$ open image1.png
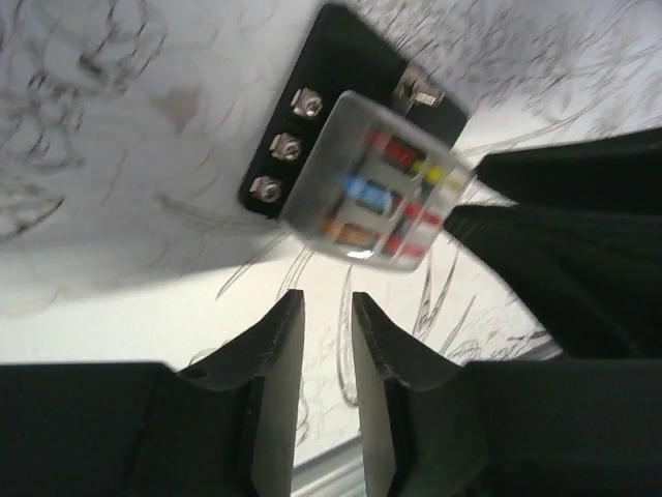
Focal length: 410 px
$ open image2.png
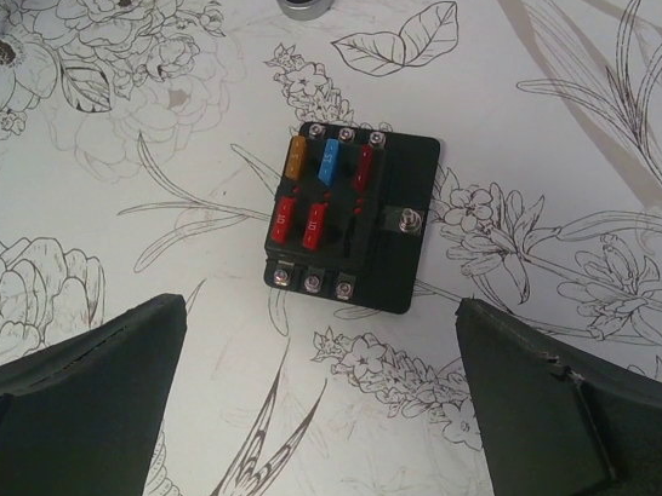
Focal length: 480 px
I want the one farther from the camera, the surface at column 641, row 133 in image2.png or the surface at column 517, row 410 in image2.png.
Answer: The surface at column 641, row 133 in image2.png
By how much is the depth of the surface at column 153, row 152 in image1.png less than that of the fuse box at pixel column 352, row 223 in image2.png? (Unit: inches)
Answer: 3.7 inches
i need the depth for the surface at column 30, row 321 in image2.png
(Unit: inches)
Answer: 10.0 inches
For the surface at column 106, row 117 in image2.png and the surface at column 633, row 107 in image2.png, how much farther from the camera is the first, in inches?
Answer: 2.0 inches
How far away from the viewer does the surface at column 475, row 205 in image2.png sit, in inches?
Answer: 8.8 inches
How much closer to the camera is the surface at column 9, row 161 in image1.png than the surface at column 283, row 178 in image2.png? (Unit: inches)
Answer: 4.8 inches
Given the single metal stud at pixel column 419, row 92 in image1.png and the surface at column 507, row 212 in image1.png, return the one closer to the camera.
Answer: The surface at column 507, row 212 in image1.png
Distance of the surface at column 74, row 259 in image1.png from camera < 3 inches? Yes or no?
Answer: No
